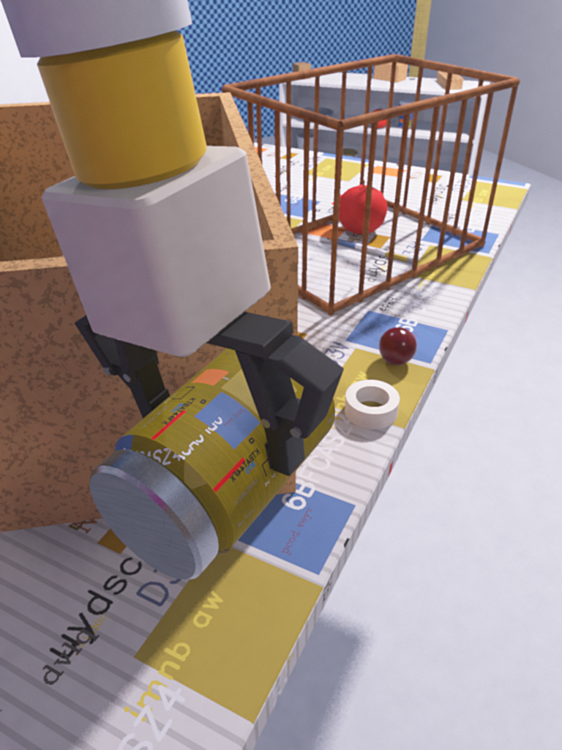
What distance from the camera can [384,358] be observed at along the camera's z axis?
631mm

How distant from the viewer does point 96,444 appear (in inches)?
17.16

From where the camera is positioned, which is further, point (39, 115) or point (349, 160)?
point (349, 160)

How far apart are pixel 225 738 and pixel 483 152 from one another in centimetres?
420.4

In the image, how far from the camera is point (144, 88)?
0.624ft

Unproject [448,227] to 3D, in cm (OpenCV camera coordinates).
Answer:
(24.7, -21.7, 89.4)

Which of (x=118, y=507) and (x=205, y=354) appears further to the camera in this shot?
(x=205, y=354)

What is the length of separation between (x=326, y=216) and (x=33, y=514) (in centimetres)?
63.1

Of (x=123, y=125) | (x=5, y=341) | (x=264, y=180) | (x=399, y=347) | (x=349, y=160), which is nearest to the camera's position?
(x=123, y=125)

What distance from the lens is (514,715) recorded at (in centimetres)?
120.3

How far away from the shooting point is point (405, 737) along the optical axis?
117.4 centimetres

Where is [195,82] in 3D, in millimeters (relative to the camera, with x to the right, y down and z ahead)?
(-548, -1862, 3869)

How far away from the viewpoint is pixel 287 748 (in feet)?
3.806

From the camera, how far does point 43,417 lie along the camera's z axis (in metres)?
0.413

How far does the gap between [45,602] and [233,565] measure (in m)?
0.134

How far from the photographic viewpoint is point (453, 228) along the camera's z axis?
889mm

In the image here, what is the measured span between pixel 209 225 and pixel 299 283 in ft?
1.867
